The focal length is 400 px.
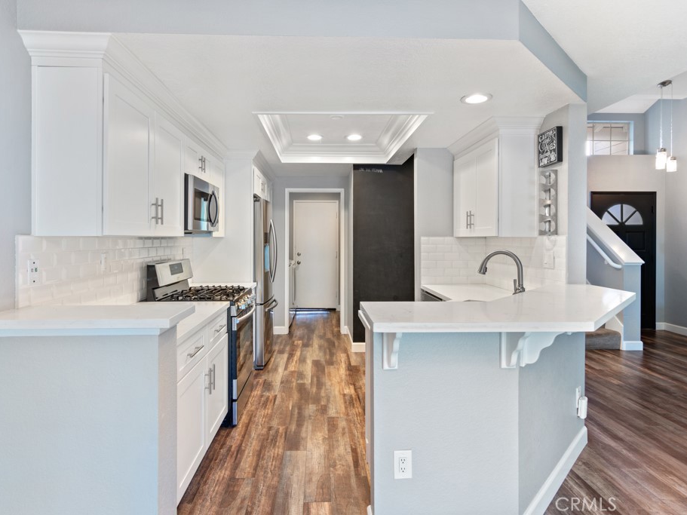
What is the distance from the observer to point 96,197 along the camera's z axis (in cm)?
171

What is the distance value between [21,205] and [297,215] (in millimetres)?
5686

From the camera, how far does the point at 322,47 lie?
1.81m

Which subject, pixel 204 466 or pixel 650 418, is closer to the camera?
pixel 204 466

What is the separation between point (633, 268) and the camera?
4.61 m

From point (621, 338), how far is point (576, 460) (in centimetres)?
304

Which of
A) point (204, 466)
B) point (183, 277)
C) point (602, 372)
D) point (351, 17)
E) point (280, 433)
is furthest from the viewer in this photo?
point (602, 372)

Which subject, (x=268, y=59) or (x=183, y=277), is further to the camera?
(x=183, y=277)

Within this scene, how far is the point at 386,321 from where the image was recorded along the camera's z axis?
1.36 metres

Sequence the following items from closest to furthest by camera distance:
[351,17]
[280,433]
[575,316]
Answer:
[575,316], [351,17], [280,433]

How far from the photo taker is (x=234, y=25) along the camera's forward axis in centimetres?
170

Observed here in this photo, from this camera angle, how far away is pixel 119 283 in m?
2.47

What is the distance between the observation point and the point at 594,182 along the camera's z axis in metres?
5.96

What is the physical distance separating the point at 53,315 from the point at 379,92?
6.28ft

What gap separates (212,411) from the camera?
2352 mm

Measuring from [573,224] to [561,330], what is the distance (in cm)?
158

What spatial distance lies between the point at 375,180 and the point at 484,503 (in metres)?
3.65

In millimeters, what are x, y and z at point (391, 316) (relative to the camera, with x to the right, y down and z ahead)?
(174, 213, 1460)

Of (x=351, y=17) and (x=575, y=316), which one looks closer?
(x=575, y=316)

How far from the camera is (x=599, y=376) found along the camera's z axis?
375cm

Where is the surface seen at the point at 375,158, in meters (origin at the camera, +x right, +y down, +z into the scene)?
(0.34, -1.05, 4.29)

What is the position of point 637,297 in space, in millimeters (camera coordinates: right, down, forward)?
(3490, 474, 4849)

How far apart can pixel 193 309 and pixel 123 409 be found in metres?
0.42
